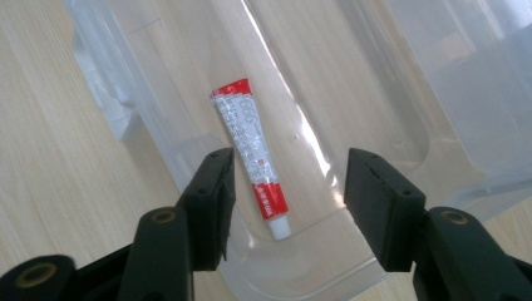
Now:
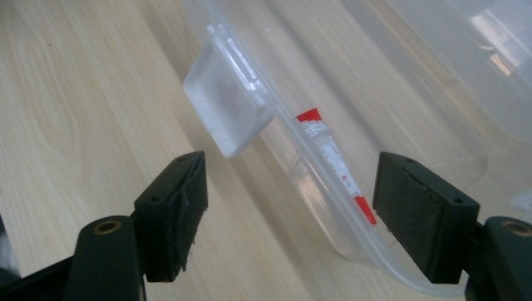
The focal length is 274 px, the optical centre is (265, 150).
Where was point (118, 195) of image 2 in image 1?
[31, 159]
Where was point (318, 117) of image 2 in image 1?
[246, 89]
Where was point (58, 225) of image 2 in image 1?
out of view
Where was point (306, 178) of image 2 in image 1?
hidden
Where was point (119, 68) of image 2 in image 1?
[26, 11]
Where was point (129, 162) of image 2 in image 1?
[42, 125]
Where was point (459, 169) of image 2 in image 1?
[395, 158]
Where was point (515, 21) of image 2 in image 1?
out of view
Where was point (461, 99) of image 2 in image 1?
[418, 78]
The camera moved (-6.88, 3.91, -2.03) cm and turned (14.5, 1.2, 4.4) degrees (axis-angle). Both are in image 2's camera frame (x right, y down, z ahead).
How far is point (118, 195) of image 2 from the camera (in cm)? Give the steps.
Match in image 1: (31, 159)
Lens distortion: small
With the camera's turn undone = (31, 159) rotated by (-14.5, -1.2, -4.4) degrees = (13, 251)
Shift in x = 13 - 118 = -105 px
Pixels from centre = 13 - 265 = -252 px
Depth = (focal length · move right - pixels from centre · move ahead) / shift = (274 · (-6.88) - (-252) · (-2.03)) / (-105) = (-1885.12 - 511.56) / (-105) = -2396.68 / (-105) = 22.8 cm
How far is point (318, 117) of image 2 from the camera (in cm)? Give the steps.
Match in image 1: (246, 89)
Lens distortion: small
With the camera's turn undone = (246, 89) rotated by (-14.5, -1.2, -4.4) degrees = (239, 161)
Shift in x = 239 - 318 = -79 px
Pixels from centre = 239 - 265 = -26 px
Depth = (focal length · move right - pixels from centre · move ahead) / shift = (274 · (-6.88) - (-26) · (-2.03)) / (-79) = (-1885.12 - 52.78) / (-79) = -1937.9 / (-79) = 24.5 cm
